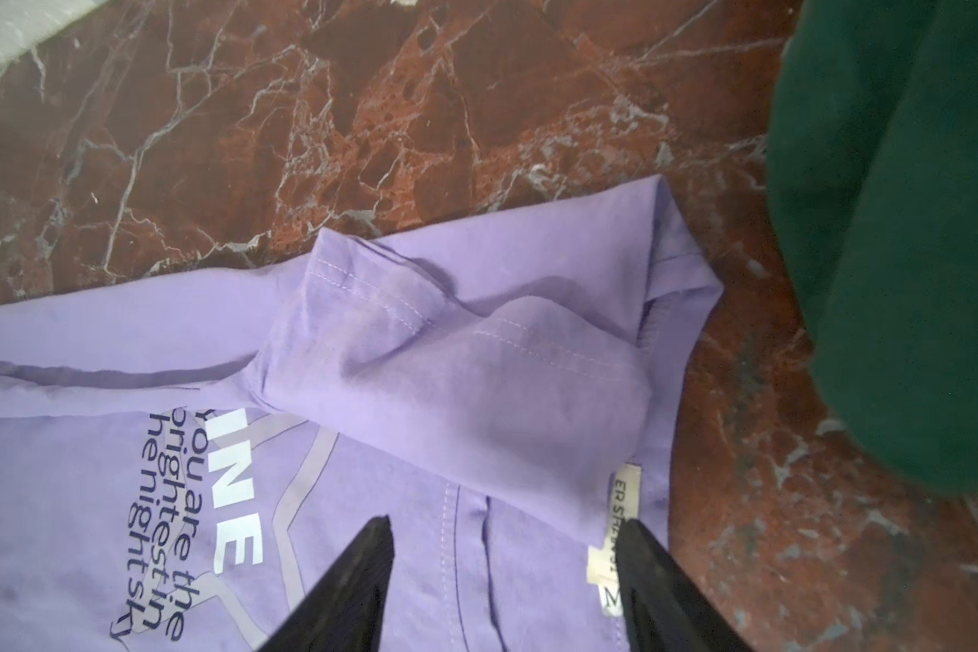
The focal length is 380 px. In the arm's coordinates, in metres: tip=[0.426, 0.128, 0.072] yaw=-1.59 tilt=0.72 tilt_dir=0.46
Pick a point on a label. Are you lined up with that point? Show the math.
Label: pixel (603, 576)
Where the gripper would land if lowered straight down: (552, 478)
Gap right in the picture ≈ 0.018 m
Gap up in the picture ≈ -0.031 m
Picture right, in the arm's axes = (cos(yaw), sin(yaw)) = (cos(-1.59), sin(-1.59)) = (-0.019, -1.000)
Picture up, in the arm's axes = (-sin(yaw), cos(yaw)) = (1.000, -0.019)
Move = gap right * picture right + gap up * picture up = 0.018 * (-0.019, -1.000) + (-0.031) * (1.000, -0.019) = (-0.031, -0.017) m
Goal = tip + move = (0.426, 0.128) + (-0.031, -0.017) = (0.395, 0.111) m
Distance to move = sqrt((-0.031)^2 + (-0.017)^2) = 0.035 m
Lined up (within 0.02 m)? 0.035 >= 0.02, so no
